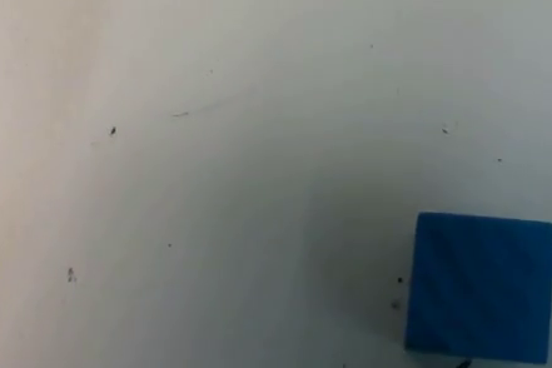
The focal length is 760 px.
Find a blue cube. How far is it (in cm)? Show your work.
Pixel: (483, 269)
Edge pixels: (412, 281), (551, 293)
Span in the image = √((551 - 412)² + (293 - 281)²) = 140 px
Actual span ≈ 4.5 cm
Distance from the camera = focal length × actual span / span in the image = 760 × 4.5 / 140 = 24.4 cm
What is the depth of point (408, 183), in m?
0.306
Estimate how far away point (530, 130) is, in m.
0.305
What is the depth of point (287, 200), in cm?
30.9
